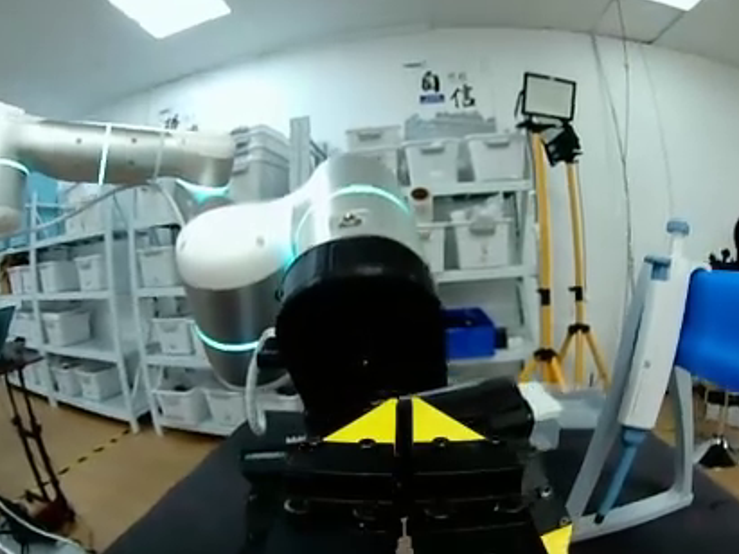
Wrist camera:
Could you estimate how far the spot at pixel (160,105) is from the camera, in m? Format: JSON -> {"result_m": 2.6}
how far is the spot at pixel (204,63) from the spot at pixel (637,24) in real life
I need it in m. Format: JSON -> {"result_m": 3.3}
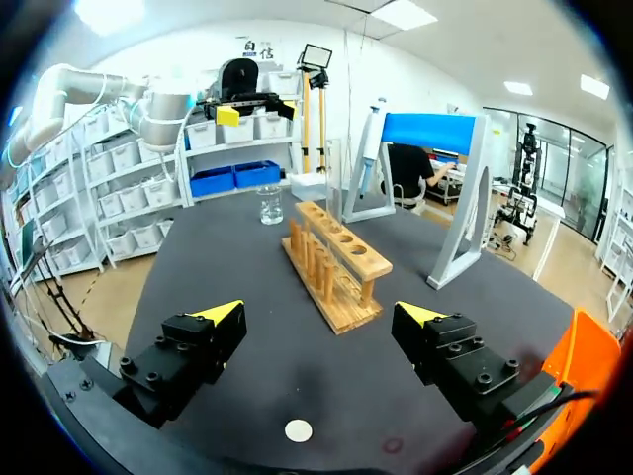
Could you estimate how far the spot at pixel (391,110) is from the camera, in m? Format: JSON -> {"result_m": 2.7}
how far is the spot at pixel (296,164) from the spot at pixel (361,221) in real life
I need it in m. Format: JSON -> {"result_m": 2.0}
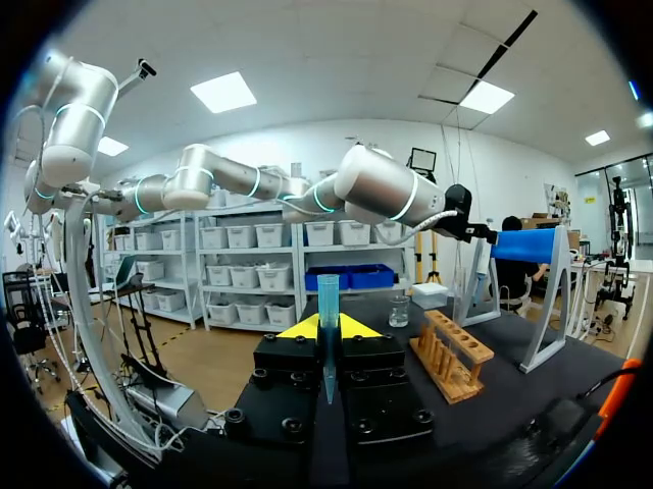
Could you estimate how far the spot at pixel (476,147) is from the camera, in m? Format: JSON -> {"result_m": 2.5}
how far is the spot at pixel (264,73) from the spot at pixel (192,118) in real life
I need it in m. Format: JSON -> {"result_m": 1.3}
